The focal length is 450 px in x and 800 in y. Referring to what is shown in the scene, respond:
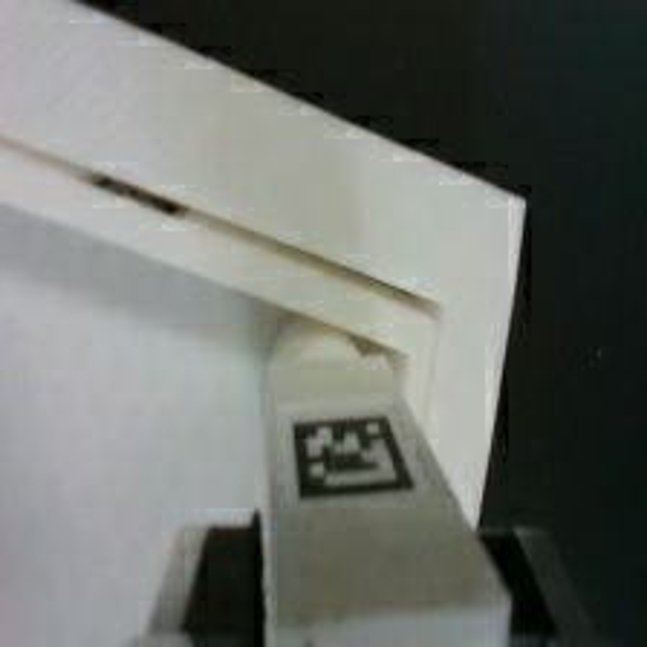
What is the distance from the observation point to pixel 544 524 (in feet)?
0.55

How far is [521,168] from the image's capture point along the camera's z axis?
0.499ft

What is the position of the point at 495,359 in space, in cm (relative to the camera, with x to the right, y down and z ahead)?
(4.6, 0.6, 12.6)

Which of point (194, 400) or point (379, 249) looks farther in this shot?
point (194, 400)

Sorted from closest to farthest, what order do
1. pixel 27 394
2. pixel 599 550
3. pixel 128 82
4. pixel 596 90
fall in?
pixel 128 82, pixel 27 394, pixel 596 90, pixel 599 550

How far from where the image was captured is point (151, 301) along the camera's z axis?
0.442ft

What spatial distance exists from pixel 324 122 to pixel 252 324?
46 millimetres

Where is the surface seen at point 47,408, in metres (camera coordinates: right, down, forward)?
(-0.082, 0.015, 0.133)

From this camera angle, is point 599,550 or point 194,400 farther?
point 599,550

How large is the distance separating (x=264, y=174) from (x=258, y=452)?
0.184 feet

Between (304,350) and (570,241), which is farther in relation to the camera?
(570,241)

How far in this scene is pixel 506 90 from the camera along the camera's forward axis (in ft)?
0.49

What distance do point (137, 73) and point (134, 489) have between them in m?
0.07

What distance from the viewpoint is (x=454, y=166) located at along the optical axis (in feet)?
0.49

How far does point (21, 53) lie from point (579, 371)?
175 mm

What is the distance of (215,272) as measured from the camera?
0.11m

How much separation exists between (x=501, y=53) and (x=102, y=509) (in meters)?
0.15

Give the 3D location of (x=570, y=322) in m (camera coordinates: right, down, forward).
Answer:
(0.085, 0.001, 0.161)

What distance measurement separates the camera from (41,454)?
0.13 metres

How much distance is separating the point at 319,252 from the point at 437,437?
44 mm

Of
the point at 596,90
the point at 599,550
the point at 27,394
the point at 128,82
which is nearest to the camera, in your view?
the point at 128,82

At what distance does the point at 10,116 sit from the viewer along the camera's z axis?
10.1 cm

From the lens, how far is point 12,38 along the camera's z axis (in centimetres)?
9.9
